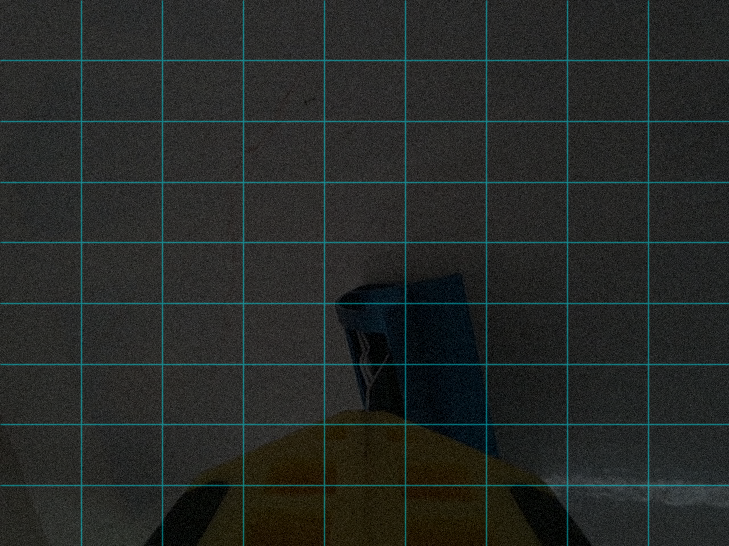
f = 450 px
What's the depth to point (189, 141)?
From the lens, point (189, 141) is about 0.232 m away.

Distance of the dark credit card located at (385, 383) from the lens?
Relative to the camera, the dark credit card located at (385, 383) sits at a depth of 0.137 m.

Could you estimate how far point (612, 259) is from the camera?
The camera is separated from point (612, 259) by 0.127 m.

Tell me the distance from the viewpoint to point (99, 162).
The distance between the lens and point (99, 162) is 0.294 m.

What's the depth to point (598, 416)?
The photo places point (598, 416) at a depth of 0.139 m.

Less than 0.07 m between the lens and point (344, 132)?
nope

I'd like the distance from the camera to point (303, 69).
From where the picture was taken, point (303, 69) is about 0.178 m away.

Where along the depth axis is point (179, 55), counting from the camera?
The photo places point (179, 55) at a depth of 0.222 m.

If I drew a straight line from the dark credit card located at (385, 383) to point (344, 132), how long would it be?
The actual distance between the dark credit card located at (385, 383) and point (344, 132) is close to 0.096 m.

